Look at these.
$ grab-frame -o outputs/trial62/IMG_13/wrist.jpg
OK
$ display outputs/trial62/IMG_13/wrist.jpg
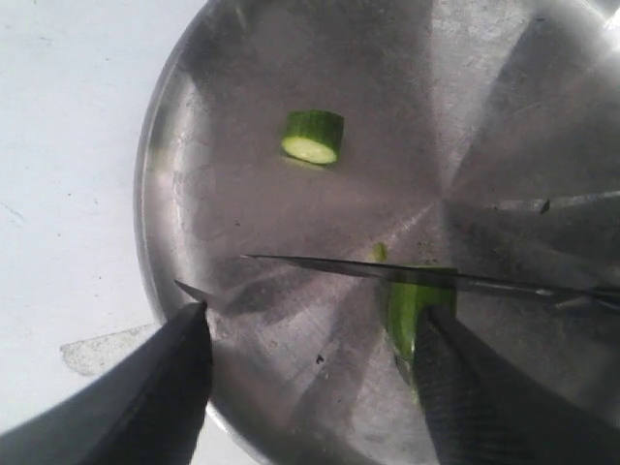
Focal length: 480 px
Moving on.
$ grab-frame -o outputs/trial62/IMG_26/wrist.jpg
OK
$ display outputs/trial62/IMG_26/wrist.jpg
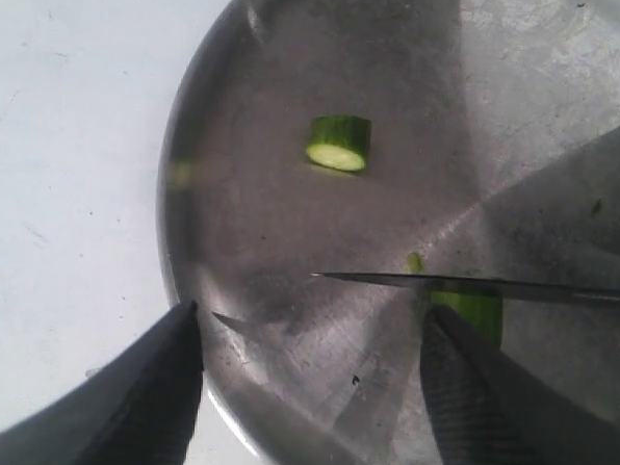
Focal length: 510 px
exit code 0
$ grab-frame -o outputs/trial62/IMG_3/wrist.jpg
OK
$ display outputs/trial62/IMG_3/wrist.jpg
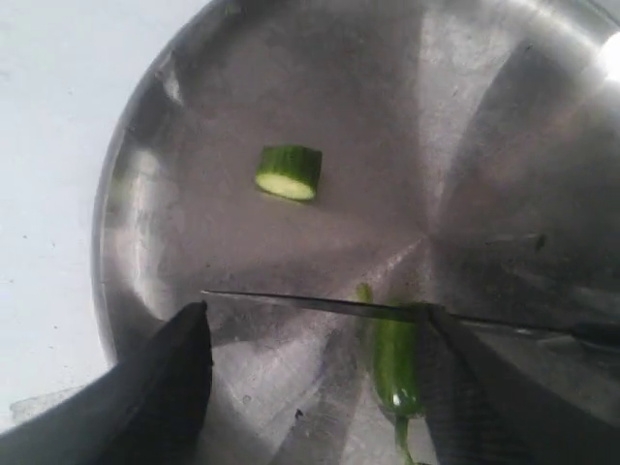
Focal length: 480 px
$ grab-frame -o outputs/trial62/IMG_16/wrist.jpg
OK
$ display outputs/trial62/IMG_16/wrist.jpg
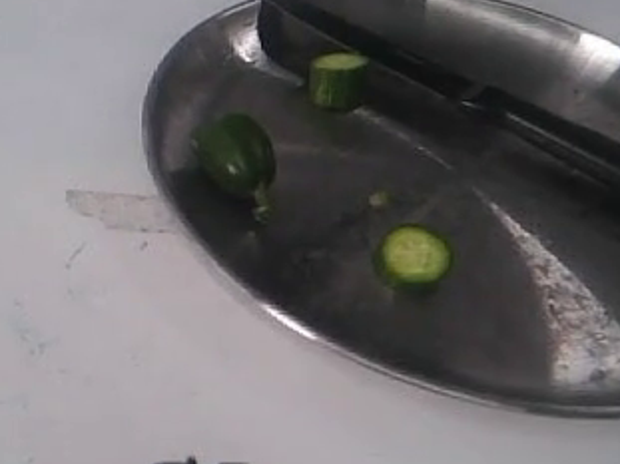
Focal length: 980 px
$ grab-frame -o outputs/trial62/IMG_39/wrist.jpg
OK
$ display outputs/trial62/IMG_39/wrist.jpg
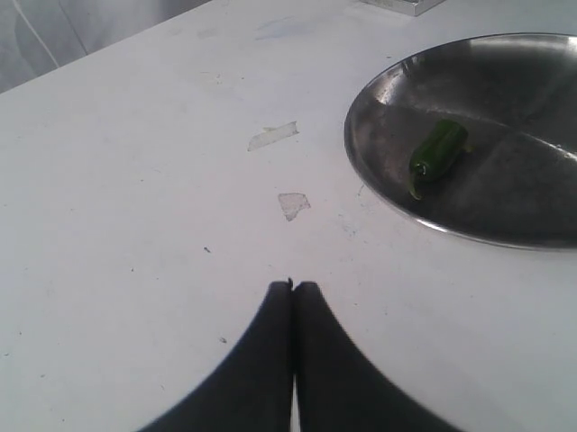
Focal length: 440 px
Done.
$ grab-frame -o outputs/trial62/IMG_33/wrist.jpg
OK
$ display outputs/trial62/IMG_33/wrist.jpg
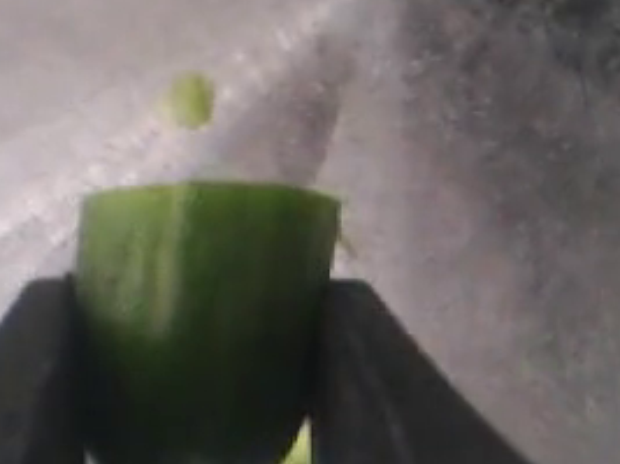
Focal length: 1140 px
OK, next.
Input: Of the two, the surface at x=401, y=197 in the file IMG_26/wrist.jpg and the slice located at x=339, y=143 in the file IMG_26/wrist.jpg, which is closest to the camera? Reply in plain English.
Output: Pretty sure it's the slice located at x=339, y=143 in the file IMG_26/wrist.jpg.
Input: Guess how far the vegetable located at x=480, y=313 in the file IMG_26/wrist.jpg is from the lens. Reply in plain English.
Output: The depth is 172 millimeters.
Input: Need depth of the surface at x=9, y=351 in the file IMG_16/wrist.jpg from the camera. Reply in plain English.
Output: Somewhere near 282 millimeters.
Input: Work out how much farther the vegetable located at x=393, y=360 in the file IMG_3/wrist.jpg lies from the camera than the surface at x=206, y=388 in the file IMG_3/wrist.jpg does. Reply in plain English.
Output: Around 47 millimeters, I think.
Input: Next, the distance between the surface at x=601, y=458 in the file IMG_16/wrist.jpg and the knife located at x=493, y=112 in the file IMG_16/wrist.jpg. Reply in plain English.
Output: Just about 164 millimeters.
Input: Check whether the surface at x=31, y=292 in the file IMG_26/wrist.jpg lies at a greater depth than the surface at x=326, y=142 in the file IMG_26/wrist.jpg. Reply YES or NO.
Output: YES
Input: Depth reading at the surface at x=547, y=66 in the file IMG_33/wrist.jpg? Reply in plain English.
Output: Around 164 millimeters.
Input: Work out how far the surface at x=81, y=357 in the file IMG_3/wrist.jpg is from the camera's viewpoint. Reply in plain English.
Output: It's about 177 millimeters away.
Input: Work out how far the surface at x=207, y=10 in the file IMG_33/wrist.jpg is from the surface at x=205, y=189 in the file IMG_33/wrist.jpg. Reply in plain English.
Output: It comes to 55 millimeters.
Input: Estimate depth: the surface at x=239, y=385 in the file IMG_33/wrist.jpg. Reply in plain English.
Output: Approximately 106 millimeters.
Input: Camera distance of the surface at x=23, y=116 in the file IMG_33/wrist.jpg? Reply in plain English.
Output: Depth: 147 millimeters.
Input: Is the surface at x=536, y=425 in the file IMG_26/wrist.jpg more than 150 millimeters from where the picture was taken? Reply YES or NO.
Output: NO
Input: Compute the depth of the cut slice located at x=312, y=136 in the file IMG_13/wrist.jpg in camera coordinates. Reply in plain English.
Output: Approximately 167 millimeters.
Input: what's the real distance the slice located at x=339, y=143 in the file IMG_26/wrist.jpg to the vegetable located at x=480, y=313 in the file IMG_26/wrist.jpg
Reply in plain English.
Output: It comes to 73 millimeters.
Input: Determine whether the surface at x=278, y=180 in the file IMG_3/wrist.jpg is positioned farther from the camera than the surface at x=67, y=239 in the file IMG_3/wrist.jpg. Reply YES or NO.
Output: NO
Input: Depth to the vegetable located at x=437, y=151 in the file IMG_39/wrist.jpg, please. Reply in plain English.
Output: Roughly 306 millimeters from the viewpoint.
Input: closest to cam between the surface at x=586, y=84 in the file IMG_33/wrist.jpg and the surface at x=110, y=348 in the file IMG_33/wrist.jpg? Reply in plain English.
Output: The surface at x=110, y=348 in the file IMG_33/wrist.jpg sits closer.
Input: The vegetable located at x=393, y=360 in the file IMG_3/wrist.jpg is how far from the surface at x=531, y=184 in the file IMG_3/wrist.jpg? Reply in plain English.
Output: Straight line: 87 millimeters.
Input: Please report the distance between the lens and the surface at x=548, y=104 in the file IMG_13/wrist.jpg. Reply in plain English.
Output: Around 202 millimeters.
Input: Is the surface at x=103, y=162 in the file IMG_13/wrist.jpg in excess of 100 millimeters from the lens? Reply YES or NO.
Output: YES
